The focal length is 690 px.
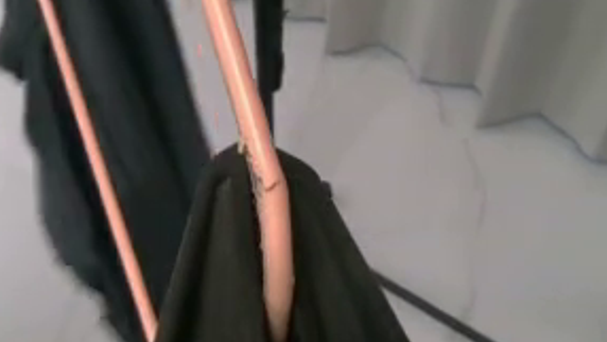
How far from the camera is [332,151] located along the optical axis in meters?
1.552

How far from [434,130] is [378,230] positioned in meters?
0.299

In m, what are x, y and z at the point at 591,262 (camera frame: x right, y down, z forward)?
(0.535, 0.173, 1.382)

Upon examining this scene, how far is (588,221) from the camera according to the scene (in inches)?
56.55

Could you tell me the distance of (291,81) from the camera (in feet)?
5.506

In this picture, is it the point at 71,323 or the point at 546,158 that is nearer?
the point at 71,323

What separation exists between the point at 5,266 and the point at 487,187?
3.284 feet

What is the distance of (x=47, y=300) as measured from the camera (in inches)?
49.70

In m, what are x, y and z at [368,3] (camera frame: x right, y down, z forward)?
(0.143, -0.393, 1.654)

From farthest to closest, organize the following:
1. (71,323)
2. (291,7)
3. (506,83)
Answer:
(291,7), (506,83), (71,323)

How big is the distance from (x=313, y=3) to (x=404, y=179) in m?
0.548

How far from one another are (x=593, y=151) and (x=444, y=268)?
1.383 feet

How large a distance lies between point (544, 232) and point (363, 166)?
0.378 m

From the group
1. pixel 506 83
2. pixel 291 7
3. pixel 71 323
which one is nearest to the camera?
pixel 71 323

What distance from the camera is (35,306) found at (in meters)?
1.251

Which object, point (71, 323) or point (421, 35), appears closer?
point (71, 323)

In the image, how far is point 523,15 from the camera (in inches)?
55.04

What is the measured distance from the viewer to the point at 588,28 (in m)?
1.392

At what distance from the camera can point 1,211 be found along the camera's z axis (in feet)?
4.543

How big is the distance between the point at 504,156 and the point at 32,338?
103.8cm

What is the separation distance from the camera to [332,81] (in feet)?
5.513

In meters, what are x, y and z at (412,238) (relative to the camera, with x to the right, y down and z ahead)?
(0.211, 0.135, 1.414)
